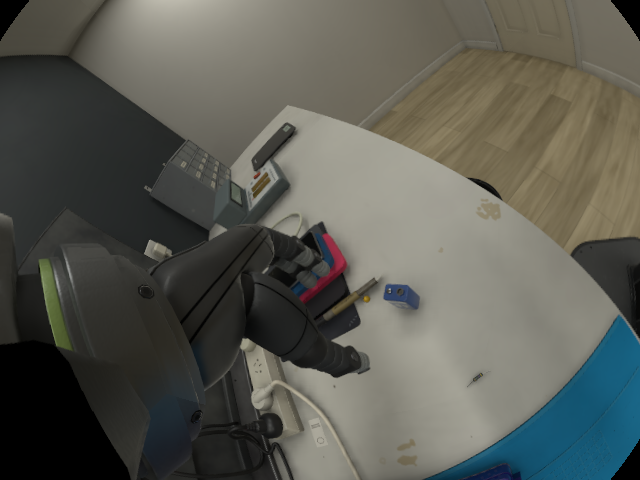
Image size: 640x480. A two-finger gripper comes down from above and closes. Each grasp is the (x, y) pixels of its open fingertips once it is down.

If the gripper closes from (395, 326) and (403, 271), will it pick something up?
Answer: Yes

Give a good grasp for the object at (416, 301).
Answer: [[400, 316], [407, 281]]

